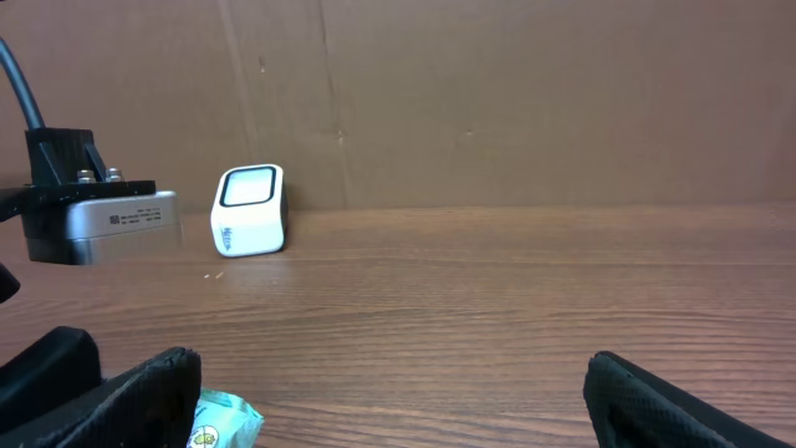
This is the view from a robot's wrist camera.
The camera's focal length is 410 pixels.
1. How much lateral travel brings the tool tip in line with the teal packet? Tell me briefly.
Around 0.074 m left.
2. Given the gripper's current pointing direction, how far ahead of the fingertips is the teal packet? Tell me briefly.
0.052 m along the approach axis.
